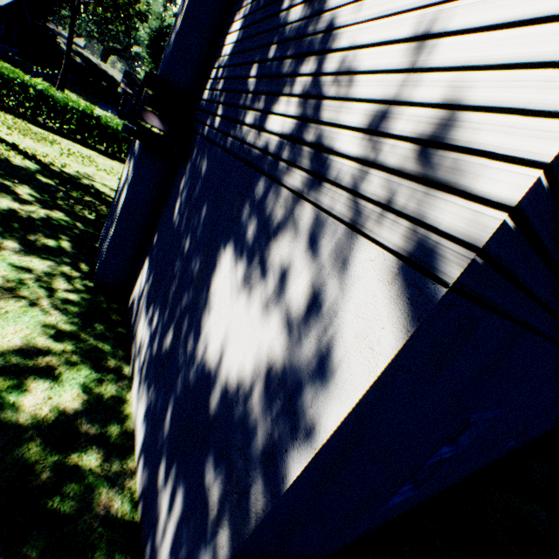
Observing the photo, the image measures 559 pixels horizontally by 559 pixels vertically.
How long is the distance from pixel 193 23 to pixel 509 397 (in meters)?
6.90

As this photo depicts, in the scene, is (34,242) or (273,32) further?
(34,242)

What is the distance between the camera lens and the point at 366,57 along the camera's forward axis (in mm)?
1774

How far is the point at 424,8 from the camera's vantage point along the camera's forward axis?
150 centimetres

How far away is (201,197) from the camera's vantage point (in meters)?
3.61

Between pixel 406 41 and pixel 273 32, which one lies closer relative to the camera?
pixel 406 41

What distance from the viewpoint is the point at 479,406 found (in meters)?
2.60

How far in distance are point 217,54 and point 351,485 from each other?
6050mm

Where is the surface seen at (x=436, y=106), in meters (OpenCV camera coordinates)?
(0.74, -0.82, 1.32)

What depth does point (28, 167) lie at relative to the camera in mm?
8961

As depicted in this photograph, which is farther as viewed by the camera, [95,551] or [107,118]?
[107,118]

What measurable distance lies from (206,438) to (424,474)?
3.11 meters

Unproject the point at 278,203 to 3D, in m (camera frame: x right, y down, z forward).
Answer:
(-0.01, -0.60, 2.18)

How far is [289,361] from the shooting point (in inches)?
66.5

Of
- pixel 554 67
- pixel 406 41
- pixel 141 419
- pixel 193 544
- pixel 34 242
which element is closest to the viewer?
pixel 554 67

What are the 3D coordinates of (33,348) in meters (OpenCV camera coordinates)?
(-3.38, 0.96, 3.85)

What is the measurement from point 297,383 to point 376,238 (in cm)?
91

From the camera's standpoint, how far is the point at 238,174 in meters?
2.88

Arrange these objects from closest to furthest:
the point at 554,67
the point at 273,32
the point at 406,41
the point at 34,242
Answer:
the point at 554,67 < the point at 406,41 < the point at 273,32 < the point at 34,242

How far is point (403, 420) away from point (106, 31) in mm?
112607

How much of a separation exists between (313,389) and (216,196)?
2.48 meters

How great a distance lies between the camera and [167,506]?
8.05 feet

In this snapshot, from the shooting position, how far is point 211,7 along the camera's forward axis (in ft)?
14.9
